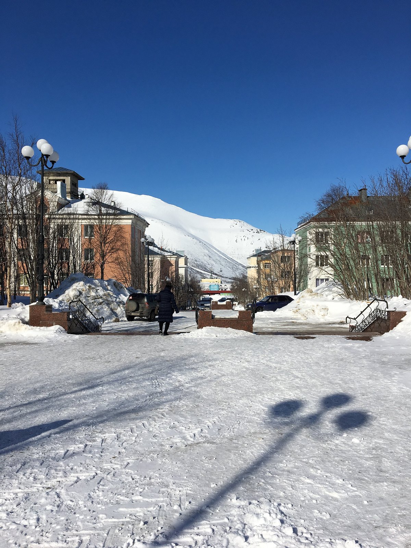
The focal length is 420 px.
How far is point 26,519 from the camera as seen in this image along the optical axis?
306 centimetres

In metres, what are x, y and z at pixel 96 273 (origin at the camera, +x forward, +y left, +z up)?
(51.94, 13.39, 0.02)

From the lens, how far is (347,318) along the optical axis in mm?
21625

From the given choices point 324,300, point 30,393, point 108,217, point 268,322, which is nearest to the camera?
point 30,393

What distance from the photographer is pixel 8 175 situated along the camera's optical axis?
2806 cm

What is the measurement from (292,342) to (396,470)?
8.00 meters

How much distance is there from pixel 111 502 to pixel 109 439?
138 centimetres

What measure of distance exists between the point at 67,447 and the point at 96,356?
226 inches

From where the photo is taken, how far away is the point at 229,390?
676 centimetres

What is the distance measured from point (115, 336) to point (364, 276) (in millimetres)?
23296

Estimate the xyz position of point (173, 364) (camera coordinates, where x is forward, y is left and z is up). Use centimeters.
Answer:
(887, 67, -190)

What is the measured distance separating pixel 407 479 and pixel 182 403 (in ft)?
10.3

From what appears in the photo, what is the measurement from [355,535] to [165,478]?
1.60 metres

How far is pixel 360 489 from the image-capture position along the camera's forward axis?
3520mm

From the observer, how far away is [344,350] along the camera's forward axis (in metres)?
10.6

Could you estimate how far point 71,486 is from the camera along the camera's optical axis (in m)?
3.55

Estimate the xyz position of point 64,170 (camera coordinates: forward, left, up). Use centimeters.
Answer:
(6059, 2020, 1493)

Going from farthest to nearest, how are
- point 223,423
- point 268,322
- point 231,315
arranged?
point 268,322
point 231,315
point 223,423

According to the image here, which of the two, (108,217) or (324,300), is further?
(108,217)

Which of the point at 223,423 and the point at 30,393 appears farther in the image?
the point at 30,393

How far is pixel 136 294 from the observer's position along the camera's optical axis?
23.3 m

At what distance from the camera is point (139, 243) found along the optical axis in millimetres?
56375

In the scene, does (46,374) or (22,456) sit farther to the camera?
(46,374)
